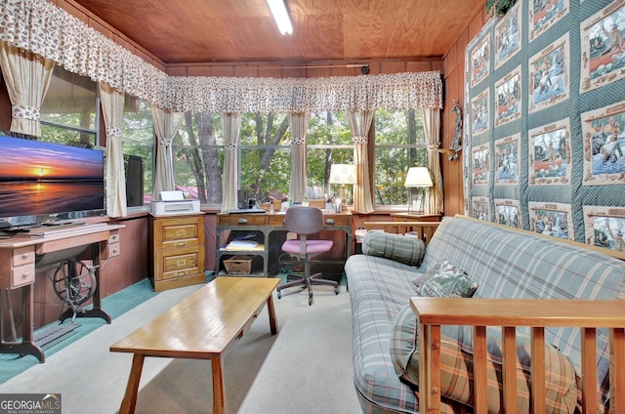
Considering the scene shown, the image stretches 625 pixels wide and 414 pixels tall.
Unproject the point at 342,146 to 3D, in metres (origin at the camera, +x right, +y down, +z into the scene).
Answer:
(0.39, -0.78, 4.21)

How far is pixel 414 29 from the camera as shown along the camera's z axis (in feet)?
10.8

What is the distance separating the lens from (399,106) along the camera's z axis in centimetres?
394

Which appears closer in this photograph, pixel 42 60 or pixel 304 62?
pixel 42 60

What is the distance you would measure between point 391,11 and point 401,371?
3044mm

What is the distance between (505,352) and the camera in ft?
2.84

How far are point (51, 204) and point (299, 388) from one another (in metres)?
2.09

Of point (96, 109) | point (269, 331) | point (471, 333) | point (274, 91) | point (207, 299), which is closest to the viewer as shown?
point (471, 333)

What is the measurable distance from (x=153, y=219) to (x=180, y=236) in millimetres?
333

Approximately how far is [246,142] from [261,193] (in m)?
0.72

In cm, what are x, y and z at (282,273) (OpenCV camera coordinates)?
(-38, 86, 417)

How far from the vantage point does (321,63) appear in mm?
4082

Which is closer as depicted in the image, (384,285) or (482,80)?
(384,285)

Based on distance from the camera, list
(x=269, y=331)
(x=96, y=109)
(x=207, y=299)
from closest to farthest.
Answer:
(x=207, y=299), (x=269, y=331), (x=96, y=109)

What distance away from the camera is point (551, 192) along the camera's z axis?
175 cm

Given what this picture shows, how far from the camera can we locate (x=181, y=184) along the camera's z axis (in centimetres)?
434

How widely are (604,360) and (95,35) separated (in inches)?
159

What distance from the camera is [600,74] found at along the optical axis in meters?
1.40

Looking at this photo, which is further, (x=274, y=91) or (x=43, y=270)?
(x=274, y=91)

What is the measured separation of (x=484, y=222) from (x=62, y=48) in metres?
3.56

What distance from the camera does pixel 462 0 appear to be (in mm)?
2775

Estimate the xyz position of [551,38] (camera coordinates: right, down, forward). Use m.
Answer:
(1.26, -0.89, 1.71)

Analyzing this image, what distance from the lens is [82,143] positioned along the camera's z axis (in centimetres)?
273
